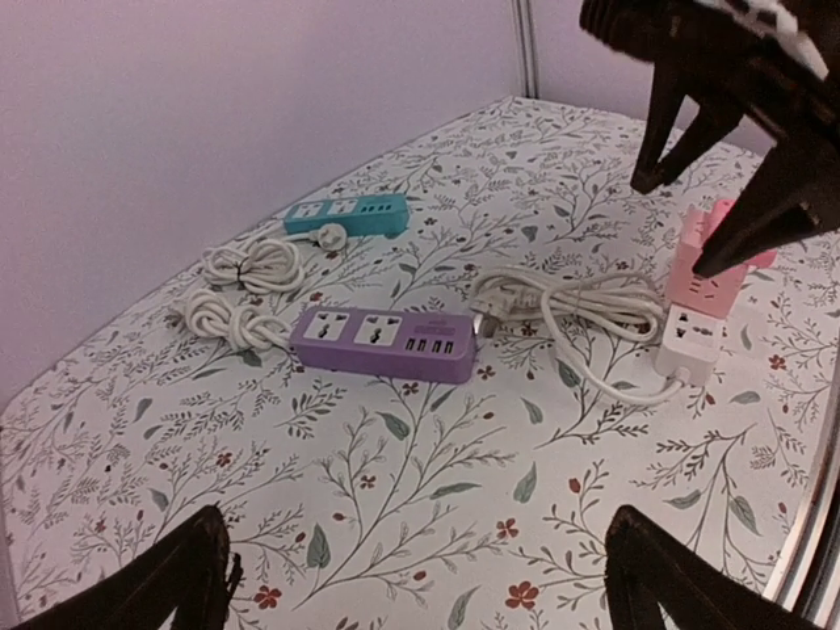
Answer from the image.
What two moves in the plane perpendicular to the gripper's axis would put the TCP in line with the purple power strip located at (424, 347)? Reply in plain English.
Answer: Go 0.2 inches right and 3.4 inches down.
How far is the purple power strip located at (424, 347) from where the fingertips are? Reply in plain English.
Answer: 10.2 inches in a straight line.
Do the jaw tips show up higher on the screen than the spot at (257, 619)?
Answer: Yes.
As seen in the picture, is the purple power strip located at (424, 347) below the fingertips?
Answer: No.
